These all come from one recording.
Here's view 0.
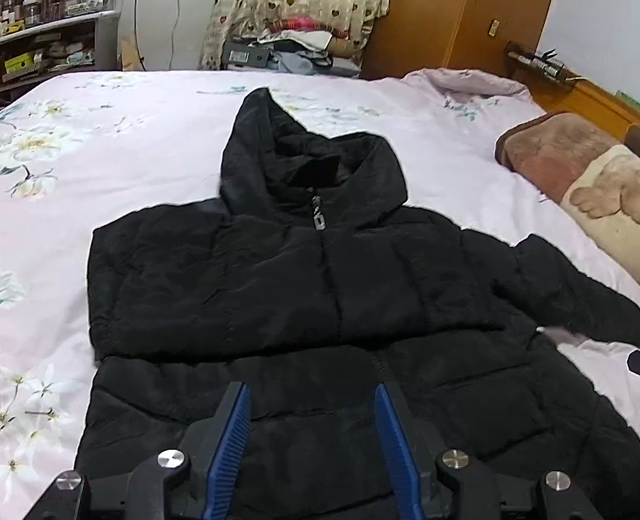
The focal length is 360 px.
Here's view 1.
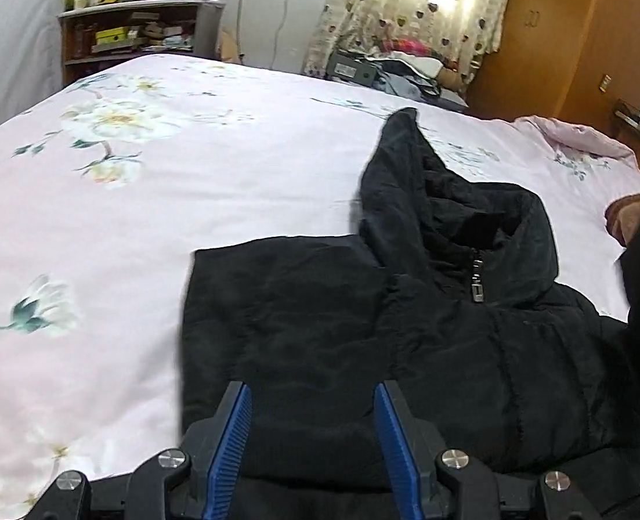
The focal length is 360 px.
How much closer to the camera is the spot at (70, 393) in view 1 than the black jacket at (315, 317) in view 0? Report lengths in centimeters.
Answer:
11.1 cm
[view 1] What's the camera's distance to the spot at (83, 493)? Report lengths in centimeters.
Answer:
5.0 cm
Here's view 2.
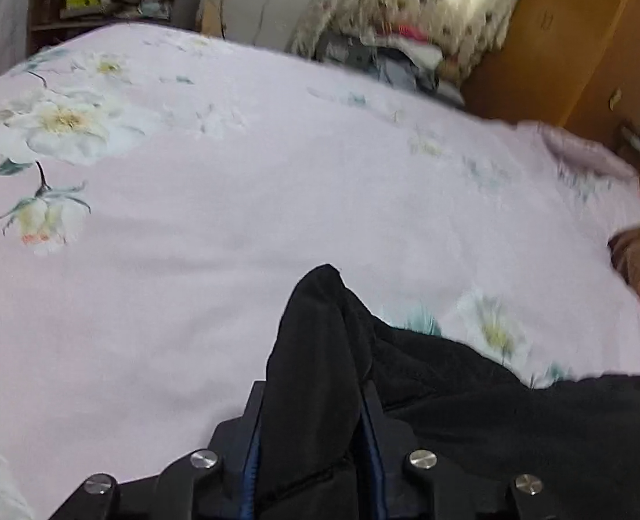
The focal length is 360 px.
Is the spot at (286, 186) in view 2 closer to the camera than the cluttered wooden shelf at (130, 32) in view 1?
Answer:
yes
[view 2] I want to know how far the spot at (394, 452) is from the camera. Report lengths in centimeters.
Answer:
8.1 cm
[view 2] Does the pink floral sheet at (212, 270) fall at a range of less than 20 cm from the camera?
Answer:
no
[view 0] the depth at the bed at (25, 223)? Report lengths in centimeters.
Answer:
33.8 cm
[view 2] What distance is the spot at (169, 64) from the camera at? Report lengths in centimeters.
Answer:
54.4 cm
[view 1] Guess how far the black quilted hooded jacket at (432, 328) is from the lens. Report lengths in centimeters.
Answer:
23.7 cm
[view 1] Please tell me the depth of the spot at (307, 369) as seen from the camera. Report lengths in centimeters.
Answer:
19.8 cm
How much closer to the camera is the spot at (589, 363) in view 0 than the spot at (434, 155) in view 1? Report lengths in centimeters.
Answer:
13.8 cm
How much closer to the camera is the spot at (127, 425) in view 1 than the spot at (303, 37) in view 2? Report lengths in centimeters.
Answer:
126.4 cm
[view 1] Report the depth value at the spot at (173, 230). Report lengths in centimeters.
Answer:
32.3 cm
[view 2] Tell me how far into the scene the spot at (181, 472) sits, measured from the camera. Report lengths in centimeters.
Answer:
6.5 cm
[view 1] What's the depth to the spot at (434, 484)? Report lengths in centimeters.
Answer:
6.2 cm
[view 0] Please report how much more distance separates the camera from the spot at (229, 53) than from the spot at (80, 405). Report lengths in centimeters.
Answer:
133.7 cm
